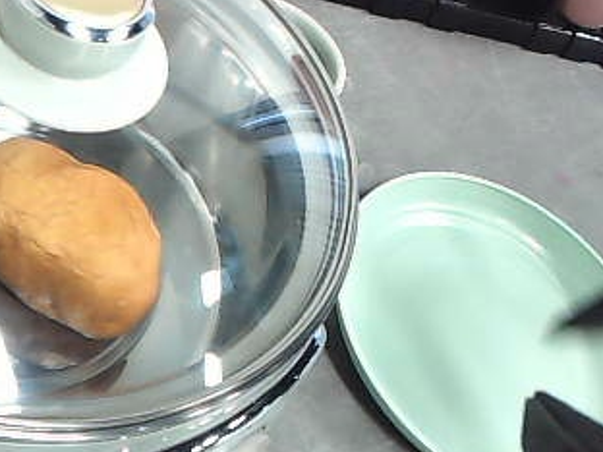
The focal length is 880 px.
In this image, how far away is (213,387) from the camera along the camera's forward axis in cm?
27.3

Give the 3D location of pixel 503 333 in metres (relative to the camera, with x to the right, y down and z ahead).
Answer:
(0.118, 0.063, 0.528)

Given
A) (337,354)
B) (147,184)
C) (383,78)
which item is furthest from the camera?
(383,78)

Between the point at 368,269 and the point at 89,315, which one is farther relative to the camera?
the point at 368,269

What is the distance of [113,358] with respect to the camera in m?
0.361

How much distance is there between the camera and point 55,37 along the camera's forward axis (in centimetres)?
24.8

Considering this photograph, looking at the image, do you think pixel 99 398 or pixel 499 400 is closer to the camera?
pixel 99 398

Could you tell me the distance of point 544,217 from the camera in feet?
1.877

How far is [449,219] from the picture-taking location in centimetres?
56.4

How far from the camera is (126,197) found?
33.7 cm

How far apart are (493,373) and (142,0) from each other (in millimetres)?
328

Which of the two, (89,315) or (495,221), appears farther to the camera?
(495,221)

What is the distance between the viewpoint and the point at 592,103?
0.709 metres

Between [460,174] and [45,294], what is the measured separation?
1.124ft

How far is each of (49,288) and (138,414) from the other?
91mm

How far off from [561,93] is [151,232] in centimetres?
45.7

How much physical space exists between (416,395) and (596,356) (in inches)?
5.43

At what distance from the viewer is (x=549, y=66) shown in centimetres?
71.5

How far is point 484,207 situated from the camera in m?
0.571

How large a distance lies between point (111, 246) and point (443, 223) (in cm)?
28.6

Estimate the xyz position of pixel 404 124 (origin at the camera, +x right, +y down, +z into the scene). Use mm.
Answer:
(70, -69, 603)

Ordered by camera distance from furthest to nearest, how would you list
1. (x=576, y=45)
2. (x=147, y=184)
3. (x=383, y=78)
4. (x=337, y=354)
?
(x=576, y=45) > (x=383, y=78) > (x=337, y=354) > (x=147, y=184)

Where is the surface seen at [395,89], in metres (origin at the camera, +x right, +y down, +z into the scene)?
(0.065, -0.096, 0.621)
